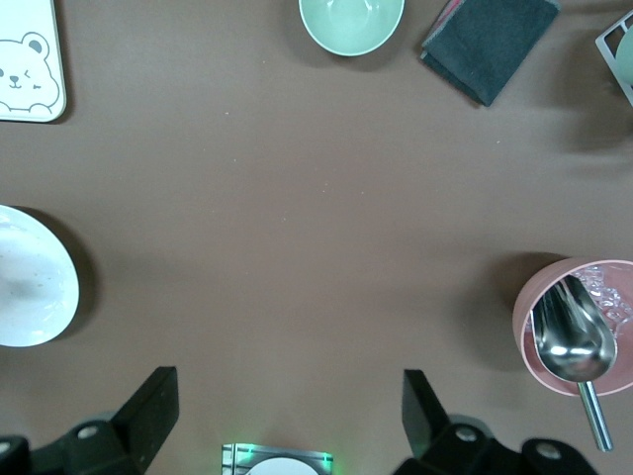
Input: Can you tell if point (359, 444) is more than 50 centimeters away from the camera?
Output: yep
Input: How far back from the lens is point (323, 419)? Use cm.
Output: 64.3 centimeters
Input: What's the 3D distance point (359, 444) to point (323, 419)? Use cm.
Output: 8.1 centimeters
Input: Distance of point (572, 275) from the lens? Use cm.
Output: 51.7 centimeters
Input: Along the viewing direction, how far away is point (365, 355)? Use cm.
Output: 61.0 centimeters
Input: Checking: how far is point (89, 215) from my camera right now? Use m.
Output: 0.560 meters
